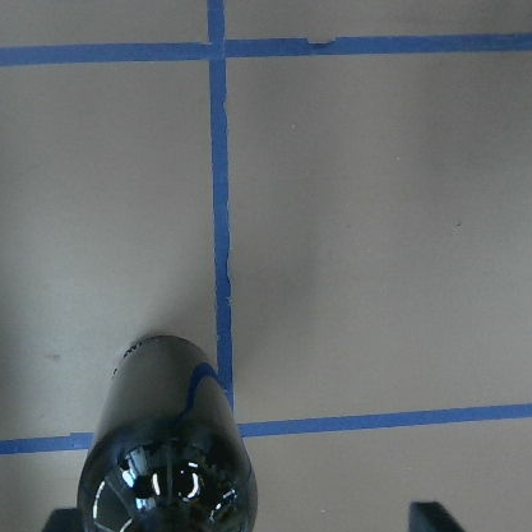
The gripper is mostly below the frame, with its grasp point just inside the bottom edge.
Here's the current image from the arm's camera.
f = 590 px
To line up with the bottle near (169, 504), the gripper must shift left.
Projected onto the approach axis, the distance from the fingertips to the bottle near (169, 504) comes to 0.050 meters.
